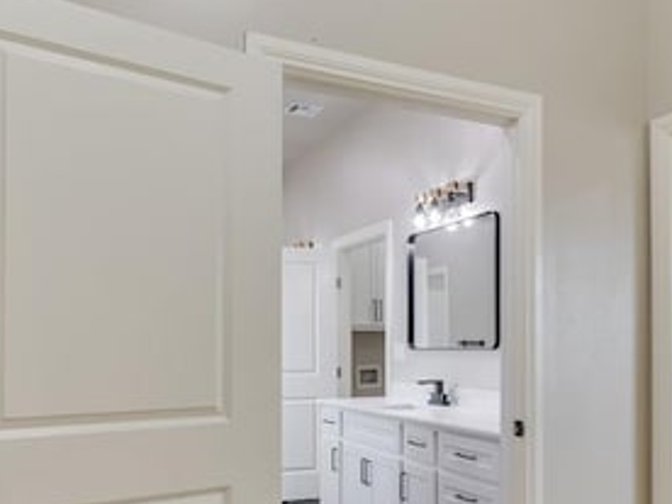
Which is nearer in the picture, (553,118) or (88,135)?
(88,135)

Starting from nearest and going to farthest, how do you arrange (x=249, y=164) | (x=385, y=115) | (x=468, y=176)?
1. (x=249, y=164)
2. (x=468, y=176)
3. (x=385, y=115)

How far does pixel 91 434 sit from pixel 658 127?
7.53 ft

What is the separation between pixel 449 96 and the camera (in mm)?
2341

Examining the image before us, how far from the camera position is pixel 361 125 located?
543cm

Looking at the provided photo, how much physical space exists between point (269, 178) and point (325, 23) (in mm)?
591

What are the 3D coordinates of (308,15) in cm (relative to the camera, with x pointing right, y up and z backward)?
(-7, 71, -220)

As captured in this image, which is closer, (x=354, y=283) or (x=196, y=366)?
(x=196, y=366)

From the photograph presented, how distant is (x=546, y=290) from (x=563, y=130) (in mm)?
619

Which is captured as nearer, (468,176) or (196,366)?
(196,366)

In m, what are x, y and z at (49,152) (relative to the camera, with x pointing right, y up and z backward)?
(-0.66, 0.22, -1.72)

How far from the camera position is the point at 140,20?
201 centimetres

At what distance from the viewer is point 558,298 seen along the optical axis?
2397 mm

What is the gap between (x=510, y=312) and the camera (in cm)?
239

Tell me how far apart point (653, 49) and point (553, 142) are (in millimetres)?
657

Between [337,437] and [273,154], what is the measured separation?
283cm

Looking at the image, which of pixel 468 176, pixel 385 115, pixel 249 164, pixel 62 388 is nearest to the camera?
pixel 62 388

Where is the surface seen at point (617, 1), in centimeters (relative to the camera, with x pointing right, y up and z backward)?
(114, 99, -270)

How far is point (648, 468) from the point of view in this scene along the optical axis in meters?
2.43

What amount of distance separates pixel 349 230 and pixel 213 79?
3711 mm

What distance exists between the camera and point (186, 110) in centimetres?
187

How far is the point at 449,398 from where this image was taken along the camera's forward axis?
3987 millimetres

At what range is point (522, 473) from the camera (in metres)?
2.23
